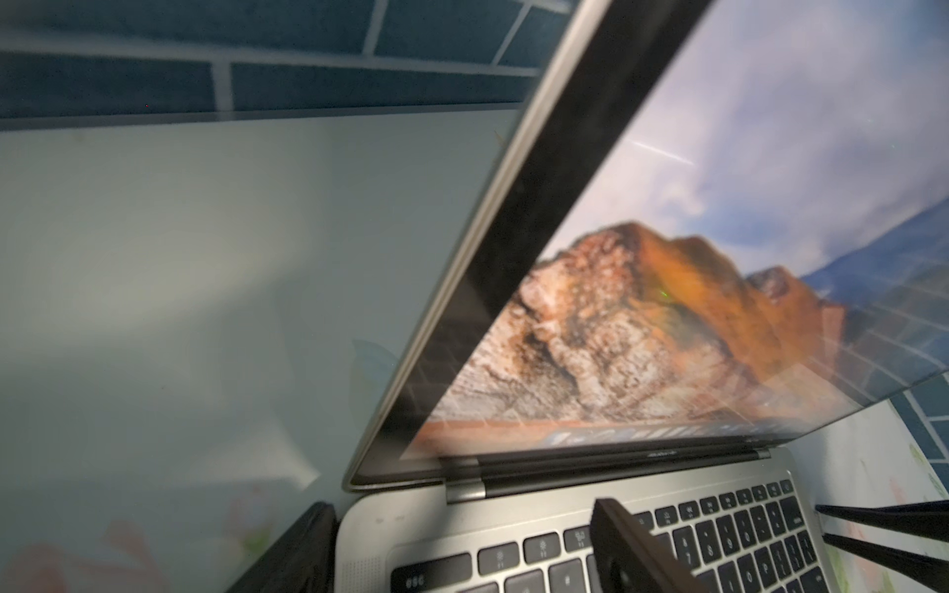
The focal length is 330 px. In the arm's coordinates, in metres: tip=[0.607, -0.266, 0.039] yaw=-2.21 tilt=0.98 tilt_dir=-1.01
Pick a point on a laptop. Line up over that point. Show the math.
Laptop: pixel (650, 326)
Spot straight below the gripper: (439, 502)
Gap right in the image ≈ 0.018 m
Gap up in the image ≈ 0.036 m
Image right, in the arm's axes = (cos(yaw), sin(yaw)) = (cos(-2.21), sin(-2.21)) = (-0.597, -0.803)
Image up, in the arm's axes = (-sin(yaw), cos(yaw)) = (0.803, -0.597)
Move = gap right * image right + gap up * image up = 0.018 * (-0.597, -0.803) + 0.036 * (0.803, -0.597) = (0.018, -0.036) m
New position = tip + move = (0.607, -0.266) + (0.018, -0.036) = (0.625, -0.302) m
Distance to move = sqrt(0.018^2 + (-0.036)^2) = 0.040 m
Lined up to begin with (within 0.02 m)? 0.040 >= 0.02, so no
